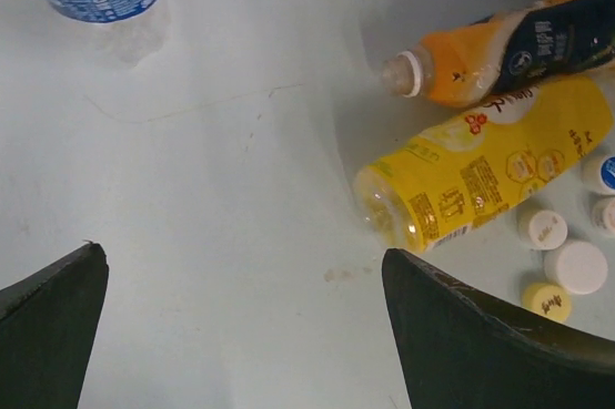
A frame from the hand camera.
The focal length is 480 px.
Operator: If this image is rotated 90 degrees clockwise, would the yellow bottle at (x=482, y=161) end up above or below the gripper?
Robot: below
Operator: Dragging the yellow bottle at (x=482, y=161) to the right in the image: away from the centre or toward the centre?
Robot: away from the centre
